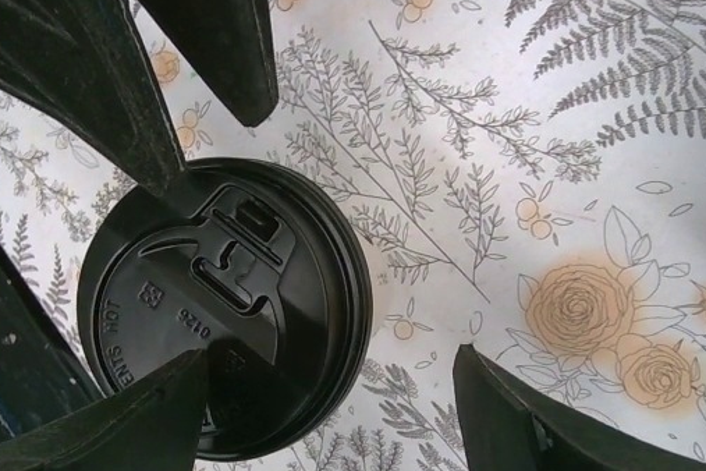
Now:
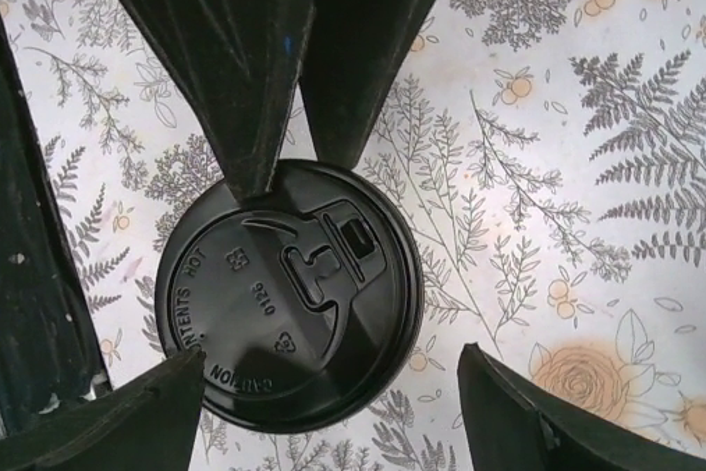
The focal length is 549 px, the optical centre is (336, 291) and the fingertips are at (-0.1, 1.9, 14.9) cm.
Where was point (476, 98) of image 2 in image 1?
[378, 27]
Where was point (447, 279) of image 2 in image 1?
[407, 234]
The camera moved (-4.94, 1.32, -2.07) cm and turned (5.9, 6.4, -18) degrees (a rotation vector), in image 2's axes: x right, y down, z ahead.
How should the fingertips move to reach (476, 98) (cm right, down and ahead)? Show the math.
In image 1: (378, 27)
Lens distortion: small
Corrected for the turn = (378, 27) rotated by (-5.9, -6.4, 18) degrees = (384, 110)
Shift in x = 384 - 476 = -92 px
Pixels from centre = 384 - 336 = 48 px
Depth = (focal length * move right - pixels from centre * move ahead) / shift = (549 * (-4.94) - 48 * (-2.07)) / (-92) = (-2712.06 - (-99.36)) / (-92) = -2612.7 / (-92) = 28.4 cm
Right of the camera = (x - centre x) * depth / focal length = (476 - 336) * 28.4 / 549 = 7.2 cm
Down from the camera = (y - centre y) * depth / focal length = (98 - 291) * 28.4 / 549 = -10.0 cm
Offset = (right, down, depth) - fingertips = (7.2, -10.0, 28.4) - (-0.1, 1.9, 14.9) = (7.3, -11.9, 13.5) cm
Would closing now pinch that exact spot? no
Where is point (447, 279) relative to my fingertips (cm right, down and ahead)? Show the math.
In image 1: (407, 234)
Lens distortion: small
Corrected for the turn = (407, 234) rotated by (-5.9, -6.4, 18) degrees = (351, 305)
Shift in x = 351 - 447 = -96 px
Pixels from centre = 351 - 336 = 15 px
Depth = (focal length * move right - pixels from centre * move ahead) / shift = (549 * (-4.94) - 15 * (-2.07)) / (-96) = (-2712.06 - (-31.05)) / (-96) = -2681.01 / (-96) = 27.9 cm
Right of the camera = (x - centre x) * depth / focal length = (447 - 336) * 27.9 / 549 = 5.6 cm
Down from the camera = (y - centre y) * depth / focal length = (279 - 291) * 27.9 / 549 = -0.6 cm
Offset = (right, down, depth) - fingertips = (5.6, -0.6, 27.9) - (-0.1, 1.9, 14.9) = (5.7, -2.5, 13.0) cm
Would closing now pinch that exact spot? no
